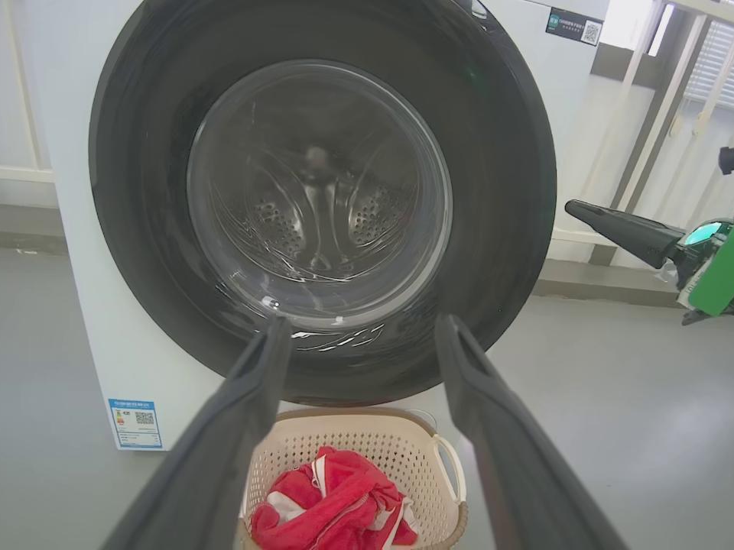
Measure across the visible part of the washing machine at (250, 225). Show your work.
Physical size ≈ 53.7 cm
Opposite edges: (64, 225), (551, 225)
Size in pixels = 551 − 64 = 487 px
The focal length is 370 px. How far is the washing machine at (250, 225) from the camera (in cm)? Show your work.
Depth = focal length × physical size ÷ size in pixels = 370 × 53.7 ÷ 487 = 40.8 cm
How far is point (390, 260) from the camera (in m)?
0.502
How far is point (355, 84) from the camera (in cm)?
38.5
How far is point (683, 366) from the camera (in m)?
1.044
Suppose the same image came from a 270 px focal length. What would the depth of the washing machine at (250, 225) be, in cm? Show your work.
Depth = focal length × physical size ÷ size in pixels = 270 × 53.7 ÷ 487 = 29.8 cm
